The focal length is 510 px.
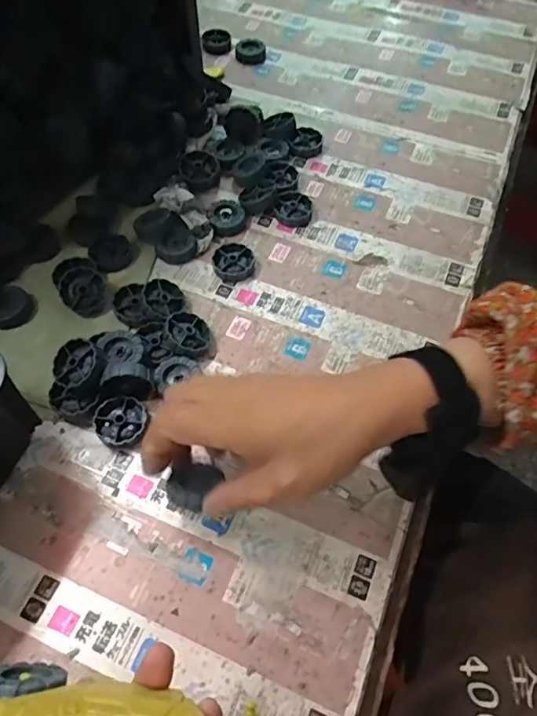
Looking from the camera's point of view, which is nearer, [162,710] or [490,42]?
[162,710]

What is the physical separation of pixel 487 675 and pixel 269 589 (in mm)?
136

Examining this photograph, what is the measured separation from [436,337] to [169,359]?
0.228m

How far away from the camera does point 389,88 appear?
0.604m

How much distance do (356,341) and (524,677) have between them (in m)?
0.261

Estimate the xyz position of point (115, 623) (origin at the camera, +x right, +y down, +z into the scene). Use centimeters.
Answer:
(-9.9, 17.1, 33.1)

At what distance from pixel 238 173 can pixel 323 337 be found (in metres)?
0.206

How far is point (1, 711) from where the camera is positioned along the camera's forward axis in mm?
218

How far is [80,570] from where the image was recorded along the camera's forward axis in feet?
1.137

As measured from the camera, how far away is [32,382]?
0.417 metres

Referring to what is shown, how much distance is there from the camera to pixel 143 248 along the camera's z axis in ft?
1.594

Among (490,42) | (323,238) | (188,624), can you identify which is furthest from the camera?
(490,42)

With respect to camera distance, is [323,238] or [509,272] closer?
[323,238]

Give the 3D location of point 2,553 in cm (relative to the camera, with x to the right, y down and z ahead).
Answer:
(-18.1, 13.4, 35.0)

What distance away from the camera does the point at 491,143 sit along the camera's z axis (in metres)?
0.545

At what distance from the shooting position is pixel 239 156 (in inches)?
21.37

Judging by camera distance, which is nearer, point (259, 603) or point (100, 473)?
point (259, 603)

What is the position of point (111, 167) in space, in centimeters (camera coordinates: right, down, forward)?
(-16.3, -19.7, 53.2)

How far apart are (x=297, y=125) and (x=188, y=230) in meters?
0.198

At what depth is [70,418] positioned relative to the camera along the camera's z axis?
1.309ft

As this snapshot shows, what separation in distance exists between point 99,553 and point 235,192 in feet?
1.179

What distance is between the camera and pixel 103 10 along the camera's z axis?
49.7 cm

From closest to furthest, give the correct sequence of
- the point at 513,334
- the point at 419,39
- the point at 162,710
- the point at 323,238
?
the point at 162,710, the point at 513,334, the point at 323,238, the point at 419,39
